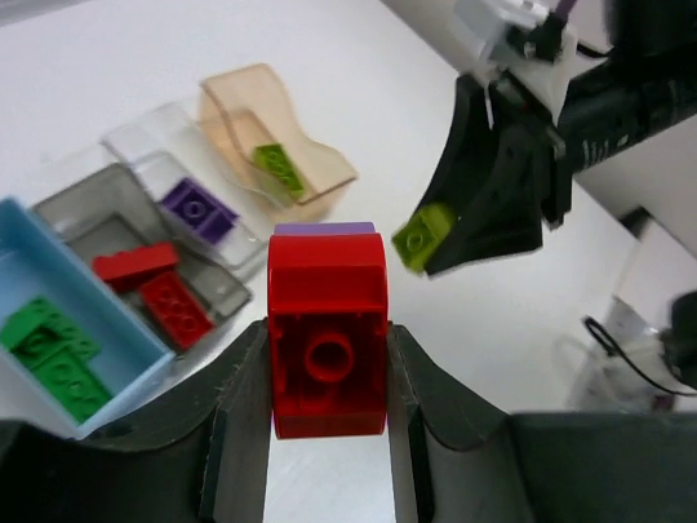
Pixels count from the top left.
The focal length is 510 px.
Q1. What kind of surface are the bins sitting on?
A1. a plain white tabletop

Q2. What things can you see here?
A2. Red, purple and green toy bricks, blue, grey, clear and pale orange bins, and another robot arm with a black gripper.

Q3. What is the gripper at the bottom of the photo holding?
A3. a red toy brick

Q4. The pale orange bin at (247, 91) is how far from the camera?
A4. approx. 553 mm

